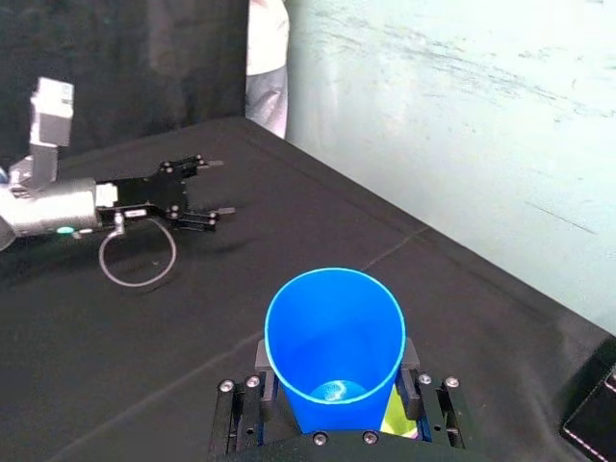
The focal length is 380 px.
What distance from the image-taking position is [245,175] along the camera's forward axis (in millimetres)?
686

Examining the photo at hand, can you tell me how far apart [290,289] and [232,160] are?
600 millimetres

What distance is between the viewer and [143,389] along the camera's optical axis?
367mm

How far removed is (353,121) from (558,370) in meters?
0.78

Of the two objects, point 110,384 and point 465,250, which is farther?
point 465,250

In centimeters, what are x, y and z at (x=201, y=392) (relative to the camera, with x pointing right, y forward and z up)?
(-10.7, 36.4, -15.0)

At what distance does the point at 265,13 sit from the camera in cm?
89.1

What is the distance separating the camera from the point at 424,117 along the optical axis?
82.0 centimetres

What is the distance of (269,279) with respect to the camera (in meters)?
0.48

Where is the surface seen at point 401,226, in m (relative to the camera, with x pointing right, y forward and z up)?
(0.135, 0.570, 0.016)

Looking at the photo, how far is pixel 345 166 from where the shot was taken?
43.59 inches

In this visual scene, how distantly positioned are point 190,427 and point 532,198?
0.67 metres

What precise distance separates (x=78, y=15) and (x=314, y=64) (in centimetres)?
58.5

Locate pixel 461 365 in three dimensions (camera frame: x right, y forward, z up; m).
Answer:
(0.153, 0.386, -0.131)

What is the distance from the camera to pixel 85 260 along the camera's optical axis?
1.676 ft

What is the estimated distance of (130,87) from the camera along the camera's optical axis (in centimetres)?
74.0

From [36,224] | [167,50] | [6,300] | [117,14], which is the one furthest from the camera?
[167,50]

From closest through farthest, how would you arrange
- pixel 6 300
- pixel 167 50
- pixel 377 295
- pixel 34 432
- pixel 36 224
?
1. pixel 377 295
2. pixel 34 432
3. pixel 36 224
4. pixel 6 300
5. pixel 167 50

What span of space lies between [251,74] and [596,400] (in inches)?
36.31

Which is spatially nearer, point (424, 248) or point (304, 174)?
point (424, 248)

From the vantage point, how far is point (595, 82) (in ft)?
1.81

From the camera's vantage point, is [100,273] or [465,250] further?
[465,250]

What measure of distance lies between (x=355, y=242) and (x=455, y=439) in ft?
1.33
